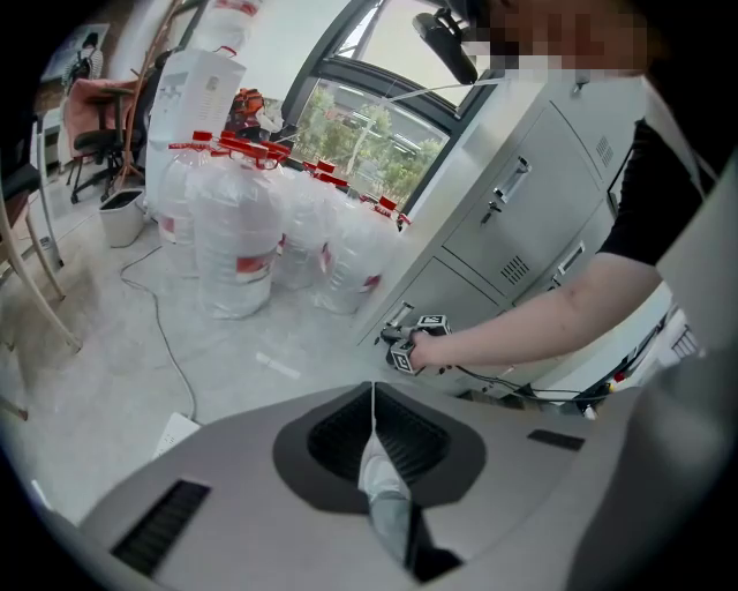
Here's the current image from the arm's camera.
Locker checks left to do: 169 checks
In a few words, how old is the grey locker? Can't tell from the photo.
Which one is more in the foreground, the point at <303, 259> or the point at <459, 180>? point at <459, 180>
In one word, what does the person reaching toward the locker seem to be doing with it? Opening
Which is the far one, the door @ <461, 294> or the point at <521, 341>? door @ <461, 294>
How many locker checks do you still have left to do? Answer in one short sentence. I have 169 checks left to do.
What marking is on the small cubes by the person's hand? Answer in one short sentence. They have black-and-white square marker patterns on them.
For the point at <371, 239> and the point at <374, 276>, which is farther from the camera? point at <374, 276>
